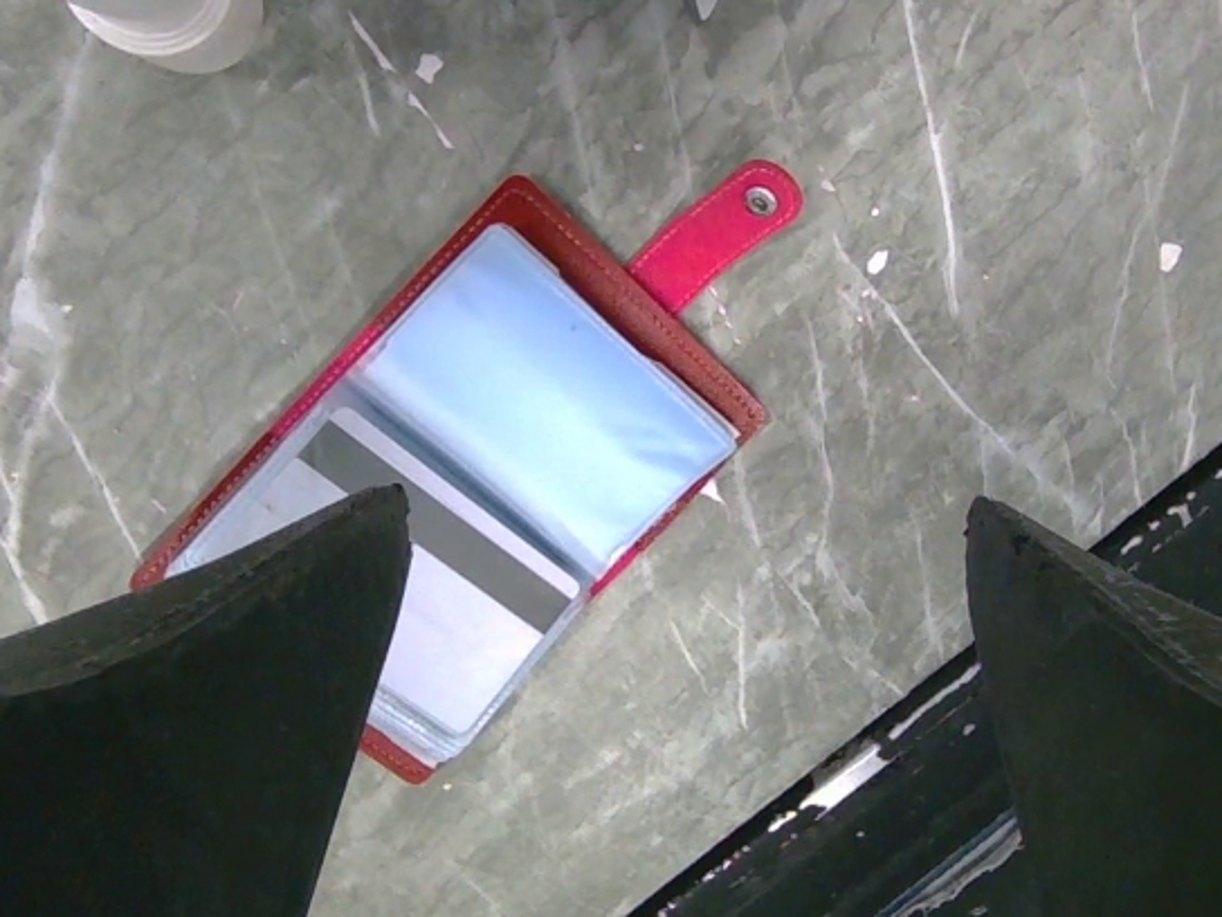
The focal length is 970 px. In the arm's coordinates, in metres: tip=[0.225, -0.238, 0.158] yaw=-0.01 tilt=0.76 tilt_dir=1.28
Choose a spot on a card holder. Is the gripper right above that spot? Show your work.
Card holder: at (524, 353)
Going straight down, the gripper lands at: (584, 387)
Gap right in the picture ≈ -0.016 m
Gap up in the picture ≈ 0.010 m
Picture right, in the arm's axes = (cos(yaw), sin(yaw)) = (cos(-0.01), sin(-0.01)) = (1.000, -0.010)
Picture up, in the arm's axes = (-sin(yaw), cos(yaw)) = (0.010, 1.000)
Move = gap right × picture right + gap up × picture up = -0.016 × (1.000, -0.010) + 0.010 × (0.010, 1.000) = (-0.016, 0.010) m
New position = tip + move = (0.225, -0.238) + (-0.016, 0.010) = (0.209, -0.228) m
Length of the move = √((-0.016)² + 0.010²) = 0.019 m
Lined up (within 0.02 m)? 0.019 < 0.02, so yes
